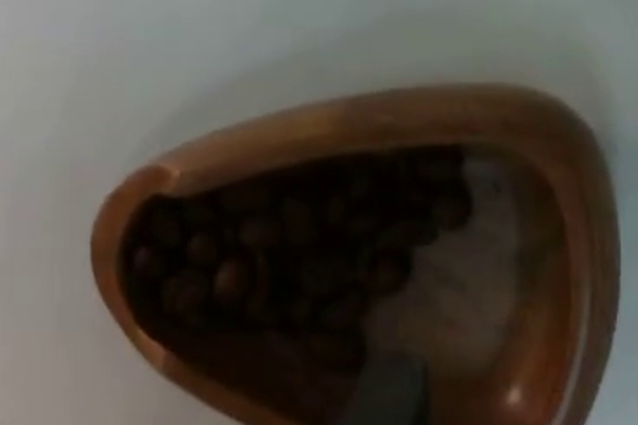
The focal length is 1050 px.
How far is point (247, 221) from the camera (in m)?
0.19
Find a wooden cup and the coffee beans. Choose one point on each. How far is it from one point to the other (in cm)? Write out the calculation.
Wooden cup: at (555, 266), depth ≈ 19.3 cm
Coffee beans: at (278, 248), depth ≈ 19.3 cm
Offset in the image plane ≈ 5.1 cm
Depth offset = 19.3 − 19.3 = 0.0 cm
Total distance = √(offset in the image plane² + depth offset²) = √(5.1² + 0.0²) = 5.1 cm
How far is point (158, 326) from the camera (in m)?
0.19
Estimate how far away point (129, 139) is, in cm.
20.5
